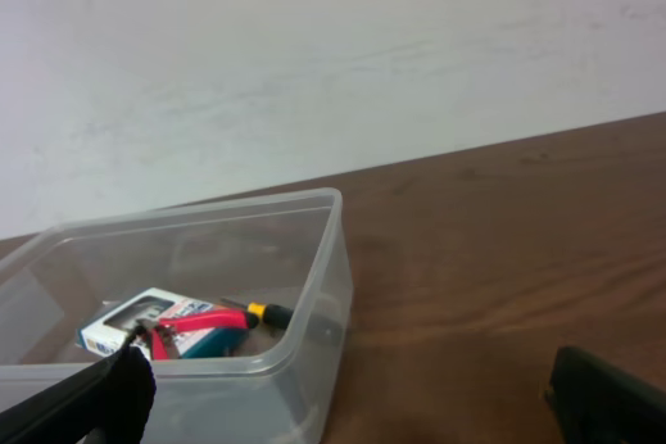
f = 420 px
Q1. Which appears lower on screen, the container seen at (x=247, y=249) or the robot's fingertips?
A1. In the frame, the robot's fingertips appear lower than the container seen at (x=247, y=249).

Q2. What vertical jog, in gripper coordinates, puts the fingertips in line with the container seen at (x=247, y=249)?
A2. You'd move 11.6 cm down.

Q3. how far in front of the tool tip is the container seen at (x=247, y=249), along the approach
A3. 29.1 cm more.

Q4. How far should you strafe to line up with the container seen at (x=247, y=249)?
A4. From here, 10.1 cm left.

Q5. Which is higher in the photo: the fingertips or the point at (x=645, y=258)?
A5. In the photo, the point at (x=645, y=258) appears higher than the fingertips.

